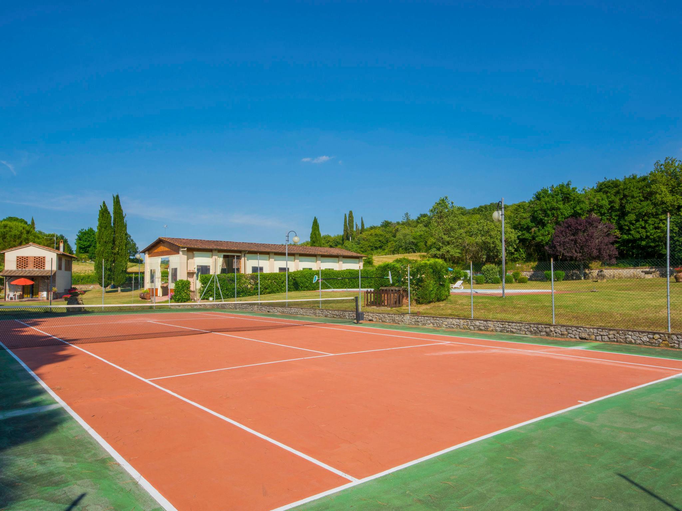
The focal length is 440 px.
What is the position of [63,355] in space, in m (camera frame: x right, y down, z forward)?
(-7.68, 2.77, 12.04)

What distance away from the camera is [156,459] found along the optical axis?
498 cm

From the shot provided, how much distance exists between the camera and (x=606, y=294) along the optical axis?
744 inches

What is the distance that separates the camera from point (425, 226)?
79.6m

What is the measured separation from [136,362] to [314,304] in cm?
1782

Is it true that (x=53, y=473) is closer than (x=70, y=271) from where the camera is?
Yes

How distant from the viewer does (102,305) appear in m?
19.8

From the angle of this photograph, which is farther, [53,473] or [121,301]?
[121,301]

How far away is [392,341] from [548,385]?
23.1 feet

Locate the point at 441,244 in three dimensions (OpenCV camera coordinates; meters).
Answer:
(14.55, -1.57, 63.31)

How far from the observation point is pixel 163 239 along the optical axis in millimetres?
43062

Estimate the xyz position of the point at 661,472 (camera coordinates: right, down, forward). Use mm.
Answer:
(3354, 2270, 4555)

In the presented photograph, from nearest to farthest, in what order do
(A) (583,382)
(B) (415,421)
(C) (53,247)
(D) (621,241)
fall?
(B) (415,421) < (A) (583,382) < (D) (621,241) < (C) (53,247)

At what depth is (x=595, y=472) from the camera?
457cm

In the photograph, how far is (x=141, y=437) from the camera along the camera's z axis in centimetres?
564

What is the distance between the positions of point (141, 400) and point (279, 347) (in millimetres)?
6185

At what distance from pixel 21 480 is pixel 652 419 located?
26.2ft

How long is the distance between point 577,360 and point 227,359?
8970mm

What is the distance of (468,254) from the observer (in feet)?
203

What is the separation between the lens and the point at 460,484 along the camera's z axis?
4293mm

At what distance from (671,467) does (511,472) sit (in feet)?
5.74

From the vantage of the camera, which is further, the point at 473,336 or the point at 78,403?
the point at 473,336

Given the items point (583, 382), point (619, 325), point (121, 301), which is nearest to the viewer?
point (583, 382)
